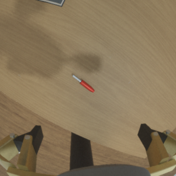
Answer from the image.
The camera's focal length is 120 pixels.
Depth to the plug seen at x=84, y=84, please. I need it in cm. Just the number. 19.7
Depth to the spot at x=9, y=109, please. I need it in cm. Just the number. 102.0
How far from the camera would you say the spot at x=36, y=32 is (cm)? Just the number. 16.8
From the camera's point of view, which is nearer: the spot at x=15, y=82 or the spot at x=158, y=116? spot at x=15, y=82
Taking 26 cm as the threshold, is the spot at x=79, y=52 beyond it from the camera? nope
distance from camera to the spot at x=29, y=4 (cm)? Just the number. 14.8
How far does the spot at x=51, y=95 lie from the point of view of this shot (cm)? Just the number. 20.8
